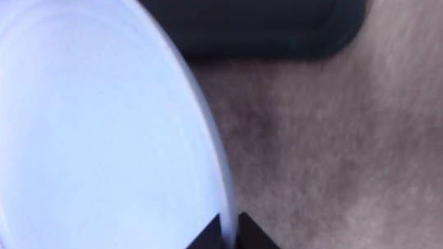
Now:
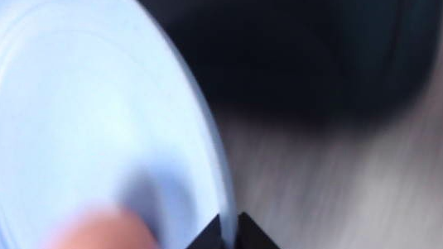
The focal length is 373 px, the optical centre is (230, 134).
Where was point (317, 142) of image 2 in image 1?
[282, 78]
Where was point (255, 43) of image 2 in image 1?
[236, 3]
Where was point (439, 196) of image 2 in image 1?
[373, 106]
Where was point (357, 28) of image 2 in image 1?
out of view
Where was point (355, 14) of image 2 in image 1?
out of view
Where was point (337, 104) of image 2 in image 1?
[299, 42]
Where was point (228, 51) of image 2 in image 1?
[213, 11]
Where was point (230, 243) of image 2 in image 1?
on the gripper
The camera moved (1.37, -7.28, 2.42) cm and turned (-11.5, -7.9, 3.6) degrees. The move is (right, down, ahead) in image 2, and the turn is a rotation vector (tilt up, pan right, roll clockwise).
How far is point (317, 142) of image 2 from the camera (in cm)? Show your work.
In image 1: (282, 78)
Lens distortion: small
Without the rotation = (282, 78) rotated by (11.5, 7.9, -3.6) degrees = (334, -10)
Disparity in y = -10 − 142 = -152 px
Pixels from centre = -10 − 134 = -144 px
Depth = (focal length × move down − pixels from centre × move ahead) / disparity = (373 × (-7.28) − (-144) × 2.42) / (-152) = (-2715.44 − (-348.48)) / (-152) = -2366.96 / (-152) = 15.6 cm
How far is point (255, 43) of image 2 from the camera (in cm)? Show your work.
In image 1: (236, 3)
Lens distortion: small
Without the rotation = (236, 3) rotated by (11.5, 7.9, -3.6) degrees = (279, -93)
Disparity in y = -93 − 43 = -136 px
Pixels from centre = -93 − 134 = -227 px
Depth = (focal length × move down − pixels from centre × move ahead) / disparity = (373 × (-7.28) − (-227) × 2.42) / (-136) = (-2715.44 − (-549.34)) / (-136) = -2166.1 / (-136) = 15.9 cm
